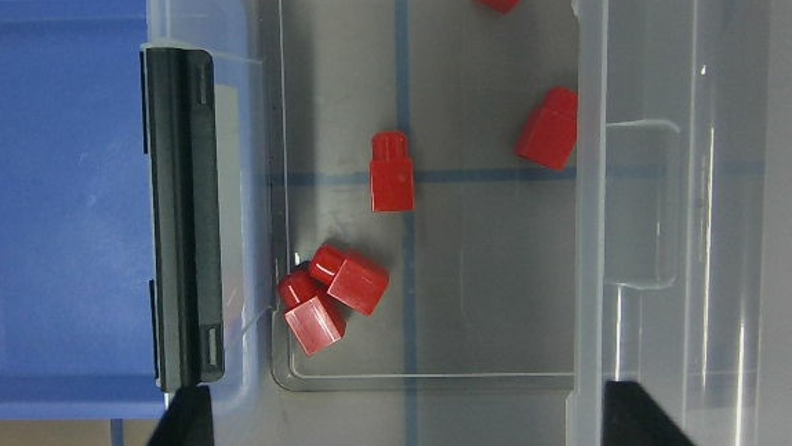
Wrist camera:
In this wrist-cam shot, should you move up or down to point straight at the blocks?
up
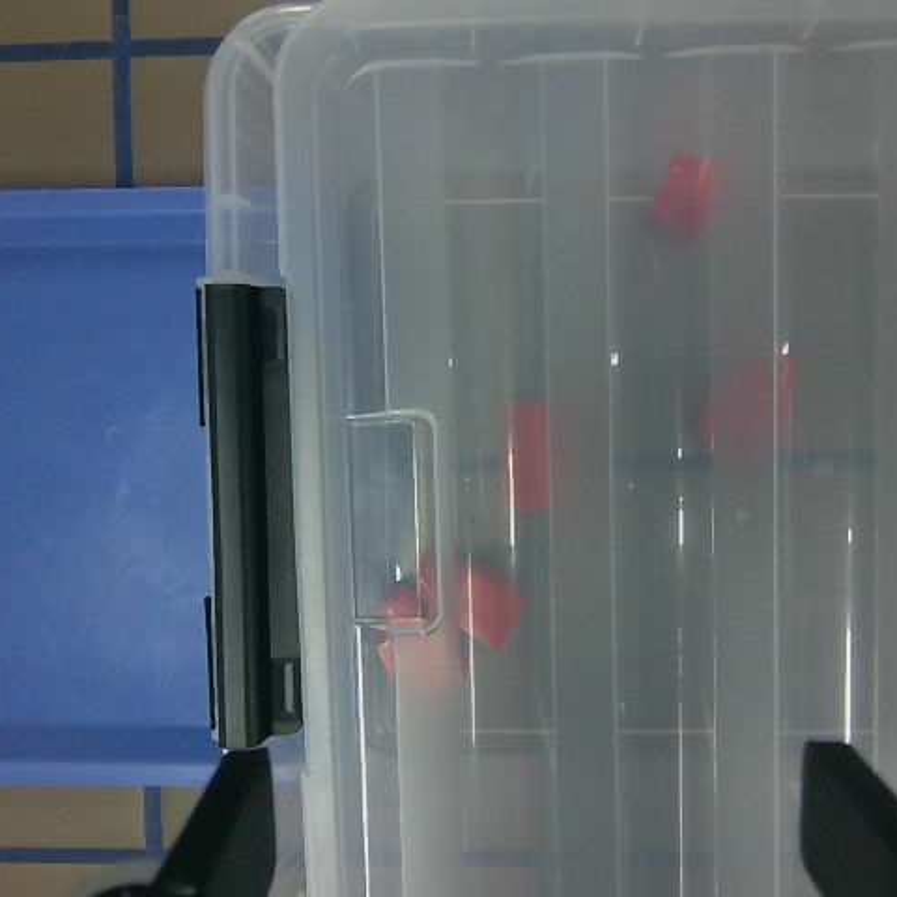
In this wrist-cam shot, should you move up or down to point straight at the latch?
up
